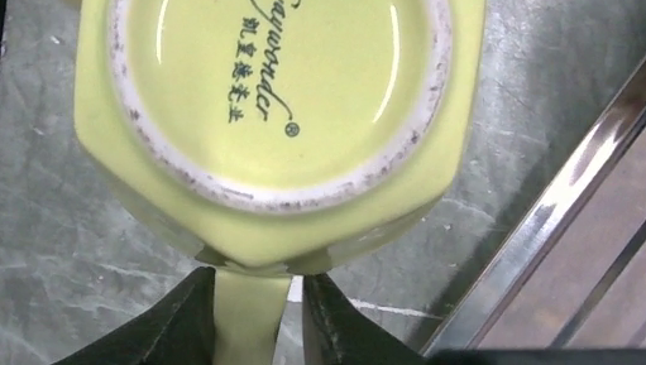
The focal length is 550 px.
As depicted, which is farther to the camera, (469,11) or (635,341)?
(635,341)

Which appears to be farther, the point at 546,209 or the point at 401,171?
the point at 546,209

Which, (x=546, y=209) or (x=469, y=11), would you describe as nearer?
(x=469, y=11)

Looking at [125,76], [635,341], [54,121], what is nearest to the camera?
[125,76]

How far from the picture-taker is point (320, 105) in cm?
8.2

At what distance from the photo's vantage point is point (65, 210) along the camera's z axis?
7.15 inches

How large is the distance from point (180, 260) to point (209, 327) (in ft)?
0.219

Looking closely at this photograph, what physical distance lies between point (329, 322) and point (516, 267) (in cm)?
10.8

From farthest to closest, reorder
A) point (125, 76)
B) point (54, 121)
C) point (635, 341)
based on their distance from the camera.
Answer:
1. point (635, 341)
2. point (54, 121)
3. point (125, 76)

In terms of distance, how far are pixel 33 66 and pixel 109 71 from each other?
4.78 inches

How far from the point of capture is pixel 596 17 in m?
0.196

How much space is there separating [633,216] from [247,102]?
0.558 feet

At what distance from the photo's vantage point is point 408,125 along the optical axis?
0.267ft

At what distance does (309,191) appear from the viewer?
81mm

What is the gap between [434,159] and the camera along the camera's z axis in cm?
8.5

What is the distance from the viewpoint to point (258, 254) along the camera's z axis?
88 mm

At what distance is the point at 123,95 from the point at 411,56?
42 mm

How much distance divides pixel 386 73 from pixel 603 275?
0.156 m

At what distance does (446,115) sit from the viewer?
0.084m

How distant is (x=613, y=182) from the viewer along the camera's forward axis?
19.8cm

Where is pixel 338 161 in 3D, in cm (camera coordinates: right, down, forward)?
(0.2, -0.3, 8.2)

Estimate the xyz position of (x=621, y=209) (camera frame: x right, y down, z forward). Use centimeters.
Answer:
(10.4, 1.0, 19.9)

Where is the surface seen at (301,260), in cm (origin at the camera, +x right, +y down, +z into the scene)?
(-0.4, 1.3, 9.4)
